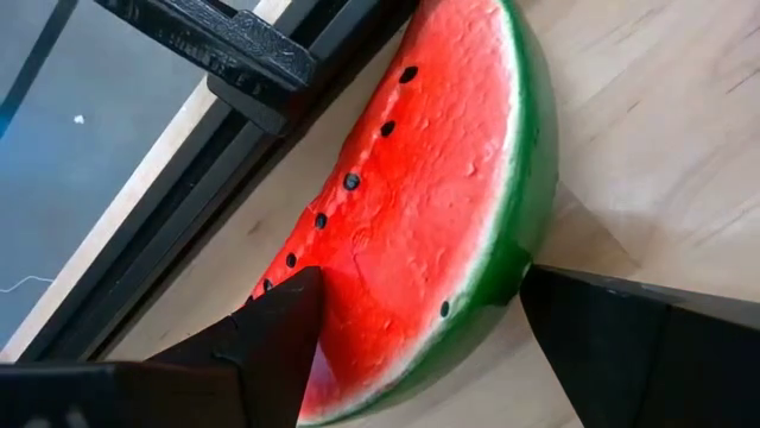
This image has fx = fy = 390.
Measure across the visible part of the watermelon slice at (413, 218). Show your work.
True size ≈ 5.9 cm
Edges: (333, 171), (520, 281)
Size in the image = √((520 − 333)² + (281 − 171)²) = 217 px
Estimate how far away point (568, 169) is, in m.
0.104
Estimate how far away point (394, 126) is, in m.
0.099
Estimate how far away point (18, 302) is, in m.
0.183
